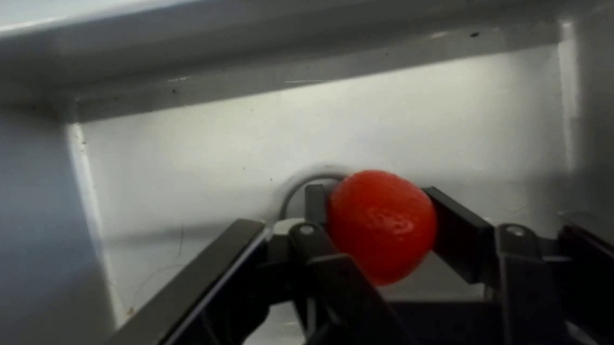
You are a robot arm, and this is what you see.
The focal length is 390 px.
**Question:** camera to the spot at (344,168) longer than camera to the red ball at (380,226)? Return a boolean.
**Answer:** True

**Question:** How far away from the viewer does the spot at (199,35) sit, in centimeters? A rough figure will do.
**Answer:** 13 centimeters, roughly.

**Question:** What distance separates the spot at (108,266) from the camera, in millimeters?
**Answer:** Somewhere near 183 millimeters.

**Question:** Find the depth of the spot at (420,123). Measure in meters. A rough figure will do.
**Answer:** Looks like 0.16 meters.

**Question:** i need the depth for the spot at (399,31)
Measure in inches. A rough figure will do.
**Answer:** About 6 inches.

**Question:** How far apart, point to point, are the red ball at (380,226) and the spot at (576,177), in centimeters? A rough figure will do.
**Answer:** I get 9 centimeters.

